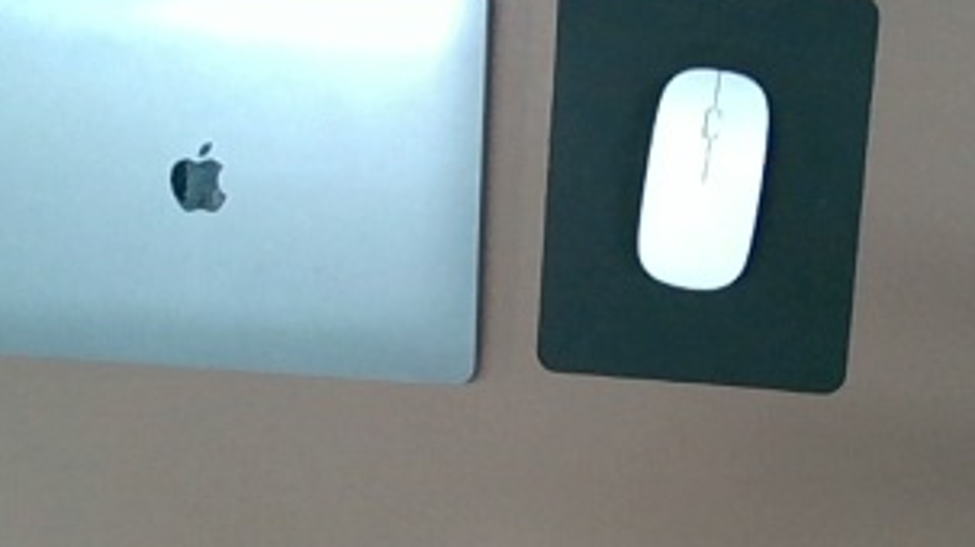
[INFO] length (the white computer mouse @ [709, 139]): 0.112 meters
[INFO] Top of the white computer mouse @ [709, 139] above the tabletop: 0.020 meters
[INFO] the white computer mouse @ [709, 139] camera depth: 0.631 meters
